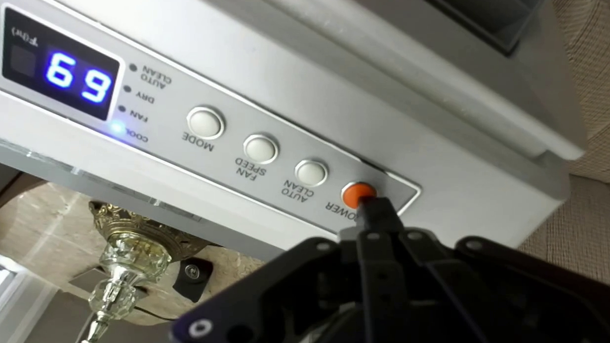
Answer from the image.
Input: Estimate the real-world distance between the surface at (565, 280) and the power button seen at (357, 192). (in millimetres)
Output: That's roughly 87 mm.
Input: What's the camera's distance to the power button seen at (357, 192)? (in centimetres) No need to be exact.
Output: 17 cm from the camera.
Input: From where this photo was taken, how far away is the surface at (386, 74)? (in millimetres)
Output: Roughly 150 mm from the viewpoint.
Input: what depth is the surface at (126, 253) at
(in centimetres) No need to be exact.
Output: I'd estimate 60 cm.
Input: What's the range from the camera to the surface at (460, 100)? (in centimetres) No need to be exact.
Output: It's 16 cm away.
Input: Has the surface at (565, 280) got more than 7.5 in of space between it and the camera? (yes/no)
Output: No
